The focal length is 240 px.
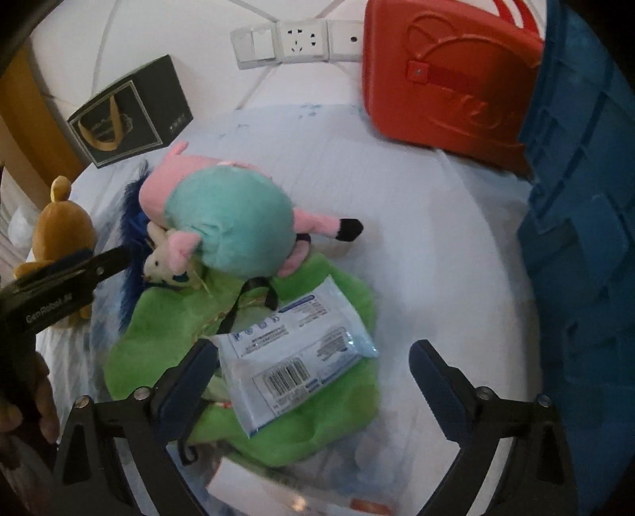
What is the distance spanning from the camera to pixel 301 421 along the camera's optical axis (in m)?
0.15

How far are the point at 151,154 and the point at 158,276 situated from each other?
34.9 centimetres

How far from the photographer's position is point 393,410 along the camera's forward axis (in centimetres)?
15.6

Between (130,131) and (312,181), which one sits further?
(130,131)

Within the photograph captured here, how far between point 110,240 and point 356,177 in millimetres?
354

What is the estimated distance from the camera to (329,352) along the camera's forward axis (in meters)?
0.15

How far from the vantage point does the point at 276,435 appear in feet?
0.46

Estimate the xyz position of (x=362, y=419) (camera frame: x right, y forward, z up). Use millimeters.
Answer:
(36, 151, -108)

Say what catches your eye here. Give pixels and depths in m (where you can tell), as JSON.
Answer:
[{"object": "pig plush", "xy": [226, 222], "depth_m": 0.136}, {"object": "red case", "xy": [445, 75]}, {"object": "green plush", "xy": [166, 317], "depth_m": 0.179}, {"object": "black gift box", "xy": [127, 114]}, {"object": "blue crate", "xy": [583, 238]}, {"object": "white paper slip", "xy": [286, 496]}]

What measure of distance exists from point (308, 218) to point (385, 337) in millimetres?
111

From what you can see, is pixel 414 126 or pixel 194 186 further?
pixel 414 126

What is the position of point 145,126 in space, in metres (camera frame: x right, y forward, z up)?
(-0.313, 0.318, 0.268)

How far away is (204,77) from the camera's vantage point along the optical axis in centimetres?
33.1

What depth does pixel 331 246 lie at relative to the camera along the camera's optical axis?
227 mm

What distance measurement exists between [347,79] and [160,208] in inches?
14.58

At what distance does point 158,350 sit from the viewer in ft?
0.50

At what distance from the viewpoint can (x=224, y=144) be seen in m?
0.34

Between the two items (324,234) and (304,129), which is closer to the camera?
(324,234)
